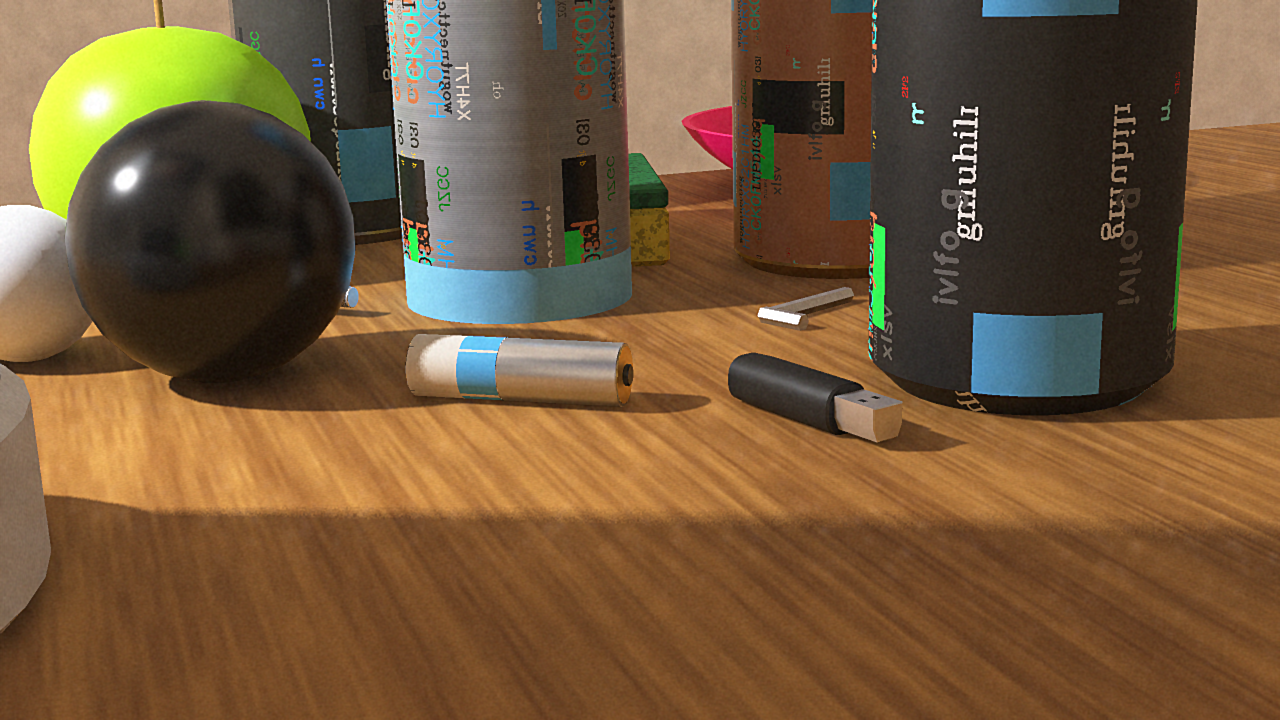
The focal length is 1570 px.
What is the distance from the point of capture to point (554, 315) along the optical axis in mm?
430

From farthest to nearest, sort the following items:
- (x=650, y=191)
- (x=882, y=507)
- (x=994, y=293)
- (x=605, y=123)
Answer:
(x=650, y=191)
(x=605, y=123)
(x=994, y=293)
(x=882, y=507)

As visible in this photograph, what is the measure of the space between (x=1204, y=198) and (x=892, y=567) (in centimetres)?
38.3

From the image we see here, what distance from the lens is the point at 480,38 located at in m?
0.408

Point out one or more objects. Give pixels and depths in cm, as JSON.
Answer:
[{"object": "ball", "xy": [210, 241], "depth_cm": 34.2}, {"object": "plug", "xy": [813, 397], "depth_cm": 32.6}]

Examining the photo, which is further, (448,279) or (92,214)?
(448,279)

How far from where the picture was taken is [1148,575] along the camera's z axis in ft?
0.830

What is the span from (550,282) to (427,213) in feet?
0.127

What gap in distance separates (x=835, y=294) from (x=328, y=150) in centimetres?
19.3

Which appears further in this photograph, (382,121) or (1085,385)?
(382,121)

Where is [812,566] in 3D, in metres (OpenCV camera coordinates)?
(0.029, 0.034, 0.260)

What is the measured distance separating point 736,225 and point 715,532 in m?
0.227

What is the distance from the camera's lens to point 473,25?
407 millimetres

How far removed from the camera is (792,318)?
1.353ft

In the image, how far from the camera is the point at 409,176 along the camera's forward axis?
432 mm

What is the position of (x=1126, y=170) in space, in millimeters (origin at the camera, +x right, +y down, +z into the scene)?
(99, -38, 319)

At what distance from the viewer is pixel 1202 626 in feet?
0.768

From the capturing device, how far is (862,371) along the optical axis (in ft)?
1.224
